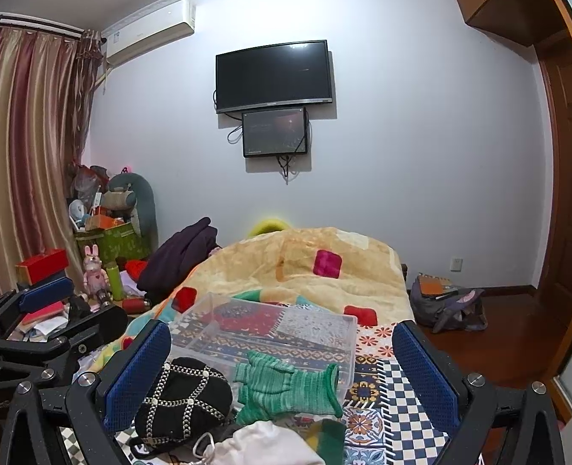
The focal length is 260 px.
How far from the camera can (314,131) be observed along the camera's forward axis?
1.53 meters

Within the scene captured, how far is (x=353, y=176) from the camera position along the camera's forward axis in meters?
1.56

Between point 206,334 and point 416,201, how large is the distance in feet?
4.95

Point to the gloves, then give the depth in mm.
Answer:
(284,388), 225 mm

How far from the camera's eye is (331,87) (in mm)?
1375

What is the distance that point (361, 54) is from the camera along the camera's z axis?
1.35 metres

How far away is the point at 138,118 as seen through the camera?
1.69 metres

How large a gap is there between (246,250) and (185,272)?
0.24m

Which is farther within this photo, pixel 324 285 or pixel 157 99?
pixel 157 99

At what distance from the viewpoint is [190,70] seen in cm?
154.6

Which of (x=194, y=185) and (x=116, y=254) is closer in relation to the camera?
(x=116, y=254)

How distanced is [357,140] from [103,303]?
62.97 inches

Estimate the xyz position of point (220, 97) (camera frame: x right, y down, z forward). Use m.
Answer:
(-0.411, -0.870, 1.497)

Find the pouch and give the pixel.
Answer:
(271,458)

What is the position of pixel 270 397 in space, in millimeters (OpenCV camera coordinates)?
(-14, 159, 218)

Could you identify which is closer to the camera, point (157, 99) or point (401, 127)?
point (401, 127)

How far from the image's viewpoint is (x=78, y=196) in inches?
64.62

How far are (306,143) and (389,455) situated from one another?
4.958 feet

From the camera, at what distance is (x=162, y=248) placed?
101.6 cm
